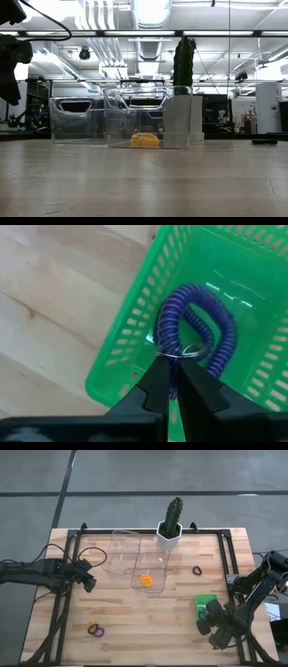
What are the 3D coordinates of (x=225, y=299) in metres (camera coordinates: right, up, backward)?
(0.063, 0.027, -0.176)

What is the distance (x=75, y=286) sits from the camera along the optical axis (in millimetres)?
194

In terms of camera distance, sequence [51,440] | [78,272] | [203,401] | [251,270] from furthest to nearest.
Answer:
[78,272] → [251,270] → [203,401] → [51,440]

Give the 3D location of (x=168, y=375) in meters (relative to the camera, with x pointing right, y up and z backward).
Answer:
(0.009, -0.015, -0.085)

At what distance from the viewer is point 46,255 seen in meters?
0.196

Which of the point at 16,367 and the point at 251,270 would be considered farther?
the point at 16,367

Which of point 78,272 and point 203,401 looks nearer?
point 203,401

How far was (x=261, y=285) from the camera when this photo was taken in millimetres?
172

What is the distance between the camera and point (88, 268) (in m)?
0.192

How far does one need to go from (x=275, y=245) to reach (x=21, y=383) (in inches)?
9.07

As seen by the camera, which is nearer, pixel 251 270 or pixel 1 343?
pixel 251 270

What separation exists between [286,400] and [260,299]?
7.8 centimetres

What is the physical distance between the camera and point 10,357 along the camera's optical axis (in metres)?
0.205

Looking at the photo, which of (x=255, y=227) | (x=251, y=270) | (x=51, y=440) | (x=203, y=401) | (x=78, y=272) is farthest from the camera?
(x=78, y=272)

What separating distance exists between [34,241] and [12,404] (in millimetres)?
141

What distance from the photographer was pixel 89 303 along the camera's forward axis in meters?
0.193

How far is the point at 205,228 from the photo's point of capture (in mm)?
174

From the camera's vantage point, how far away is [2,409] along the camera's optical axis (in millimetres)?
209

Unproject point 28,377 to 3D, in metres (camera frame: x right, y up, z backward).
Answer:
(-0.099, -0.037, -0.204)

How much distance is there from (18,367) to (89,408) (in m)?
0.072

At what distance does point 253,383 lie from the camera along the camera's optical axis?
16.7 centimetres

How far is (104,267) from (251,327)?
126mm
